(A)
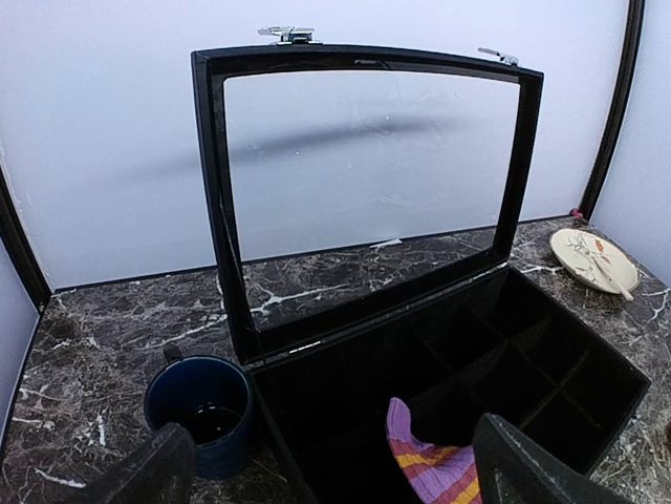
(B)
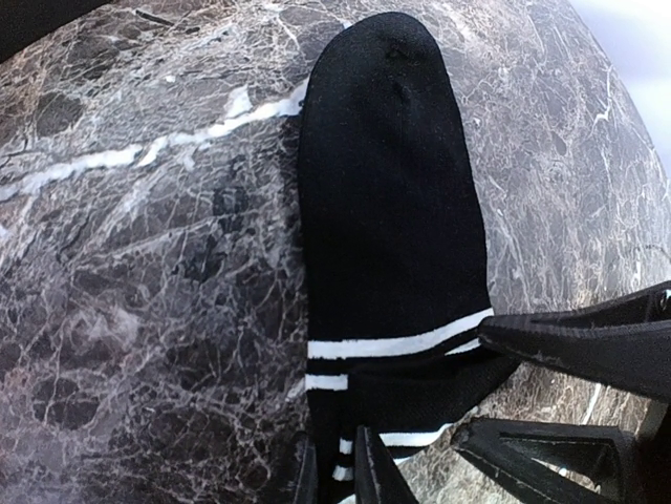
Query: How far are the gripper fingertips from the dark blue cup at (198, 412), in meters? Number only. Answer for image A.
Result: 0.279
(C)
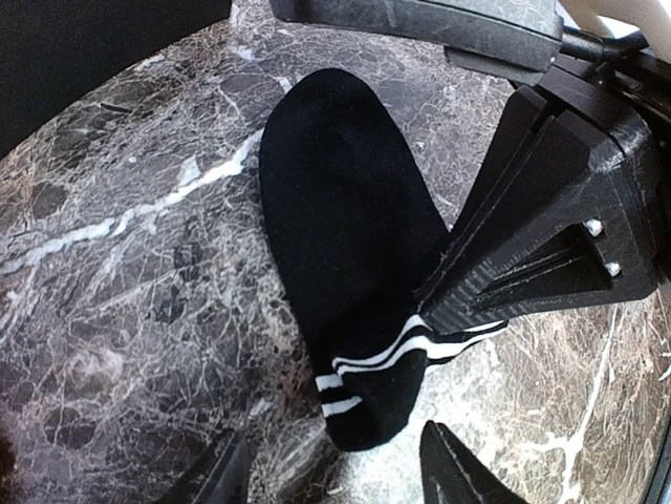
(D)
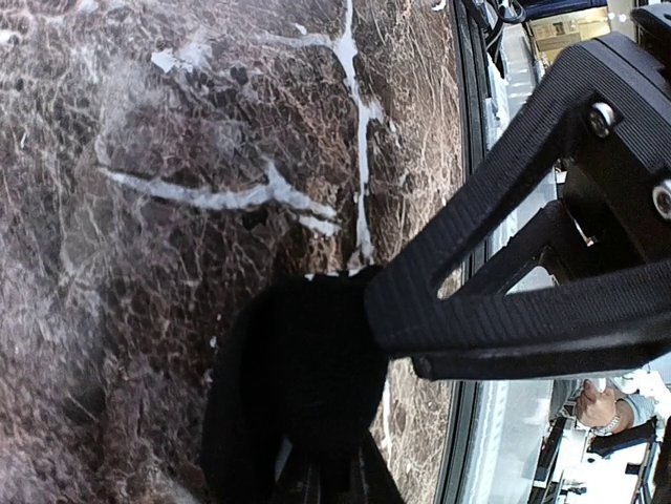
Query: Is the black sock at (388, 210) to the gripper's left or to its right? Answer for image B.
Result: right
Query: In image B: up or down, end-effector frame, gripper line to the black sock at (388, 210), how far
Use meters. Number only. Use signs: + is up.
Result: 0.052
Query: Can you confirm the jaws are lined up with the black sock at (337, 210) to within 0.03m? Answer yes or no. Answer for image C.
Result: No
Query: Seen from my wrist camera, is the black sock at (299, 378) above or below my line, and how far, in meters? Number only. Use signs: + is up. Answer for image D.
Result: 0.029
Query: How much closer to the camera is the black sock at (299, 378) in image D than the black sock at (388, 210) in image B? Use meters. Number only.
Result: 0.039
